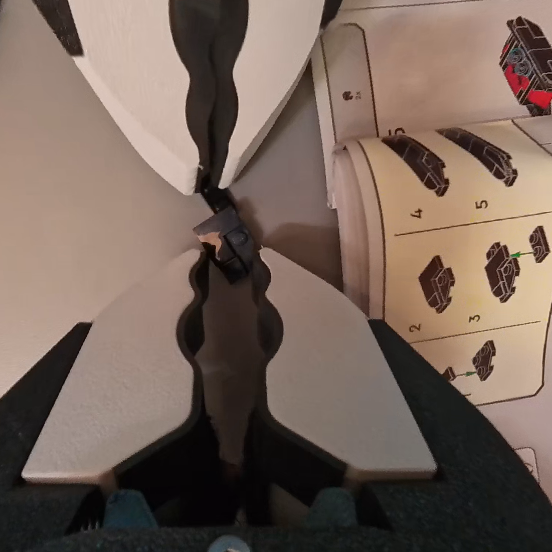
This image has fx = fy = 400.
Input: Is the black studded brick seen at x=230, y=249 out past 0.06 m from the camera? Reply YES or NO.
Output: YES
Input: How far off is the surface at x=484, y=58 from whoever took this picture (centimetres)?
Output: 17.0 cm
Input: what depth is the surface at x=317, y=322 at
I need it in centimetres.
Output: 9.7 cm
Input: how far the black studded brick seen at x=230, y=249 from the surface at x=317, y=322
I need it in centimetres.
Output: 5.5 cm
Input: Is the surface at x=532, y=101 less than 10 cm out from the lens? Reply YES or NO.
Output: NO
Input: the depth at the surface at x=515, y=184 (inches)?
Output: 5.5 in
